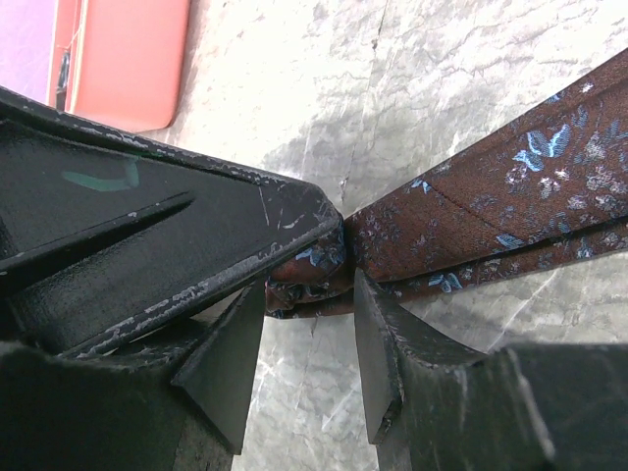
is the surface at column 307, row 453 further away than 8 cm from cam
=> yes
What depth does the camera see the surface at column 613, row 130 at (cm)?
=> approx. 9.1 cm
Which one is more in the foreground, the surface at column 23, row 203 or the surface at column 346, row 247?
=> the surface at column 23, row 203
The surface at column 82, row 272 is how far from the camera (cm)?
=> approx. 8.5 cm
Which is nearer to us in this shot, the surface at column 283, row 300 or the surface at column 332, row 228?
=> the surface at column 332, row 228
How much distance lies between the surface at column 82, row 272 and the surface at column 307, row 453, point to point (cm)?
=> approx. 15.2 cm
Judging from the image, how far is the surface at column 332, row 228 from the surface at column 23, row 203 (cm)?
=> approx. 7.2 cm
